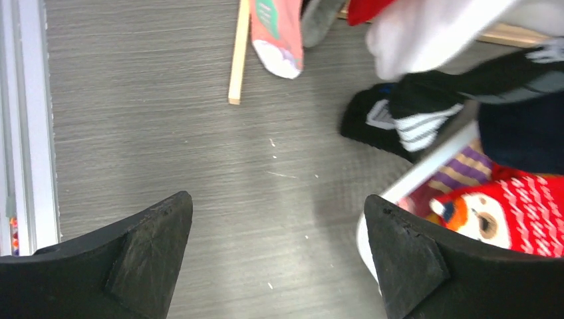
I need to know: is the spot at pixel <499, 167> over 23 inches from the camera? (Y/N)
N
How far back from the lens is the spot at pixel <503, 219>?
27.5 centimeters
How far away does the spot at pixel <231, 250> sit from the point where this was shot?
33.1 centimeters
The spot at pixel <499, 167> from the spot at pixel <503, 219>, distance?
6.3 centimeters
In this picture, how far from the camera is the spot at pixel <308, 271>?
33.9 centimeters
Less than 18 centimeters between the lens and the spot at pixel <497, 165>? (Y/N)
N
